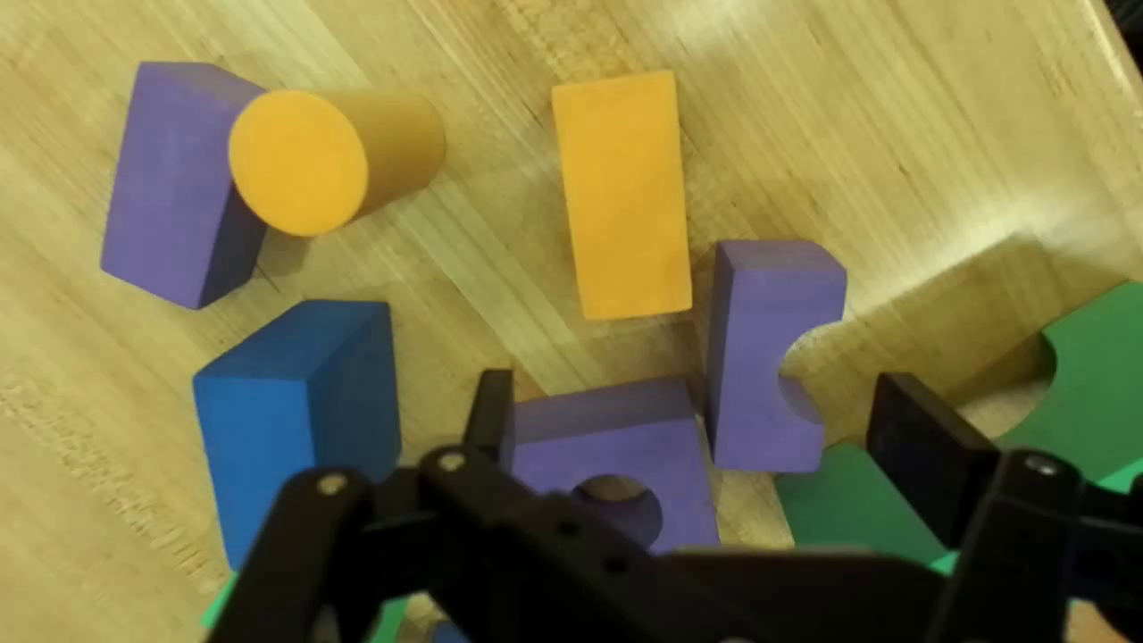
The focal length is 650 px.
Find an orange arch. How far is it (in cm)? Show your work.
Location: (626, 196)
Edges: (611, 78), (642, 317)
Apparent size = sqrt((642 - 611)^2 + (317 - 78)^2) = 241 px
True size ≈ 7.6 cm
Depth = focal length * true size / apparent size = 650 * 7.6 / 241 = 20.5 cm
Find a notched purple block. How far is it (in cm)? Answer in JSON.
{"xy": [754, 358], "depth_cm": 22.3}
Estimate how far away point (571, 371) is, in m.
0.272
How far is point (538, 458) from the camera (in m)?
0.243
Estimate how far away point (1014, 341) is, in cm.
25.2
